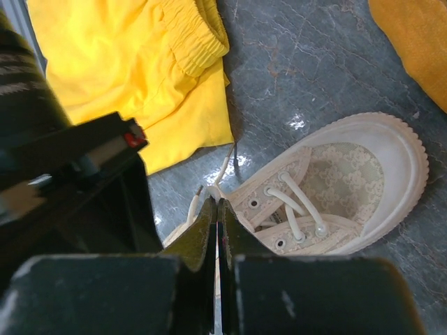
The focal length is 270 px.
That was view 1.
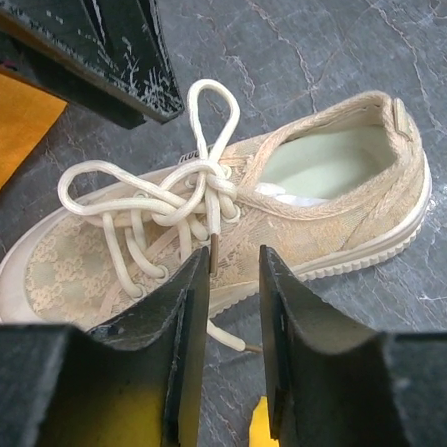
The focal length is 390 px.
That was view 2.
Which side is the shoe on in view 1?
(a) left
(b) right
(b)
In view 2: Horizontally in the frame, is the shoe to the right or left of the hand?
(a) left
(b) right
(b)
